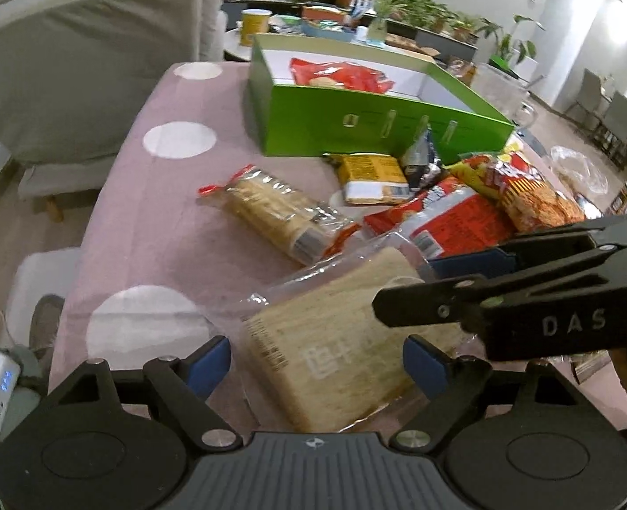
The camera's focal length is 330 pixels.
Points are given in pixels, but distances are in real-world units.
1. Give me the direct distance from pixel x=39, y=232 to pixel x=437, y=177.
106.6 cm
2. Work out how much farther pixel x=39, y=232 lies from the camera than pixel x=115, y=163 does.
51.2 cm
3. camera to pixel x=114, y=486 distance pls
3.8 cm
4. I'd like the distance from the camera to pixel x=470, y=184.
24.9 cm
